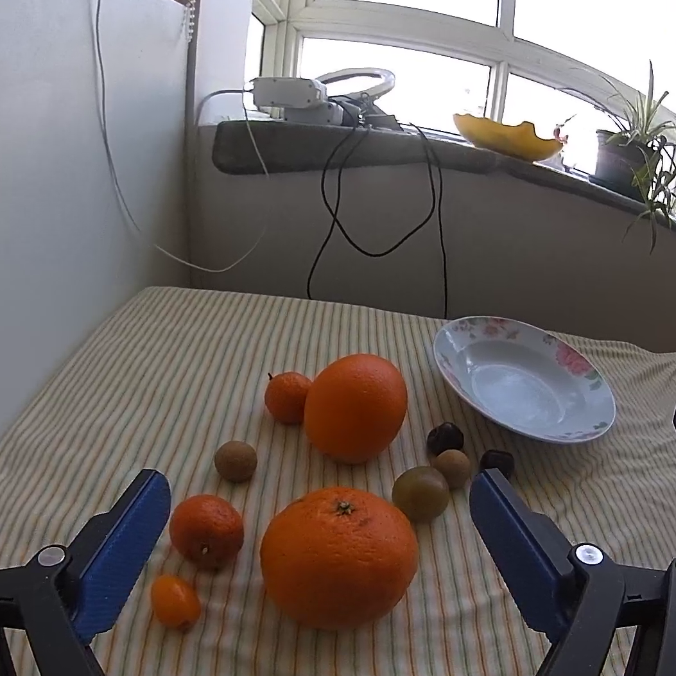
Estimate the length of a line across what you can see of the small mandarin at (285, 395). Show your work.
Physical size ≈ 3.7 cm
Edge pixels: (279, 422), (292, 371)
Apparent size = √((292 - 279)² + (422 - 371)²) = 53 px
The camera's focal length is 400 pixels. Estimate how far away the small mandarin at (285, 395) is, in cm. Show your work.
Distance = focal length · physical size / apparent size = 400 · 3.7 / 53 = 27.9 cm
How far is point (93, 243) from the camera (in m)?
0.337
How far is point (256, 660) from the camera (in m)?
0.140
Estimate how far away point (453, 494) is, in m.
0.231
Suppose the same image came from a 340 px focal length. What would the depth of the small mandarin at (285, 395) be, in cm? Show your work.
Distance = focal length · physical size / apparent size = 340 · 3.7 / 53 = 23.7 cm
